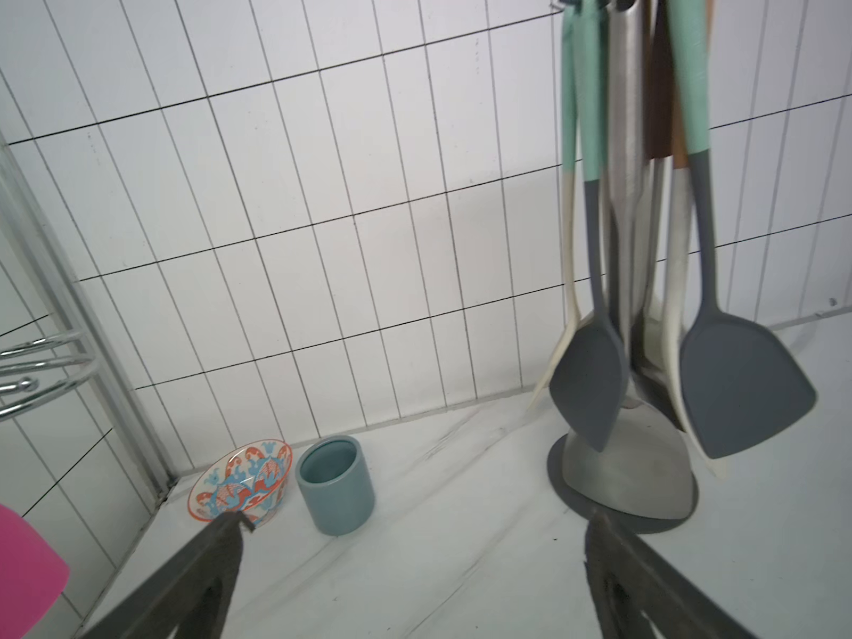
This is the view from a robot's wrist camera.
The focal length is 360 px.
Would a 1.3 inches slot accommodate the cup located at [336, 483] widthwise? no
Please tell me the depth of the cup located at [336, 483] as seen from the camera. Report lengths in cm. approximately 36.0 centimeters
